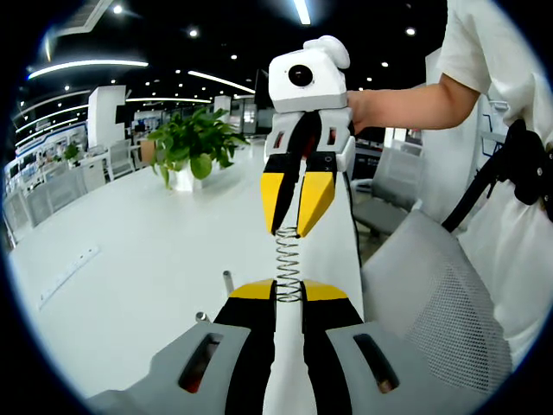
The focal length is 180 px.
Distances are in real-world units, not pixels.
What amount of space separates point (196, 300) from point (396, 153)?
1.684 m

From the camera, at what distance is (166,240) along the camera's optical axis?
0.348 m

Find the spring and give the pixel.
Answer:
(287, 260)

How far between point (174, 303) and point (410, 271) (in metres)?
0.364

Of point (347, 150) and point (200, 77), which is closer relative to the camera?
point (347, 150)

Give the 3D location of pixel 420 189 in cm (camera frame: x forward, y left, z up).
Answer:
(125.5, -116.4, 10.5)

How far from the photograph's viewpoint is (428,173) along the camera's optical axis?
149.1cm

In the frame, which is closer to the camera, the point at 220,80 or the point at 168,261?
the point at 168,261

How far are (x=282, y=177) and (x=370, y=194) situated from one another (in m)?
1.616

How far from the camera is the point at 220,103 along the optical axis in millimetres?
5361

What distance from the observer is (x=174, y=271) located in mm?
275

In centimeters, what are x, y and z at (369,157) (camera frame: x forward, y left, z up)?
(241.1, -123.4, 64.3)

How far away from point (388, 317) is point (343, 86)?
12.06 inches

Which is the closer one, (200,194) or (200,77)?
(200,194)

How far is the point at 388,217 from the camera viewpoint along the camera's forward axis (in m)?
1.189

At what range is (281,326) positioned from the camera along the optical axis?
8.31 inches

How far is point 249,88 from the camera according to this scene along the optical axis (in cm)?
528.9

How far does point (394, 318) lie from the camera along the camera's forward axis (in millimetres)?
193
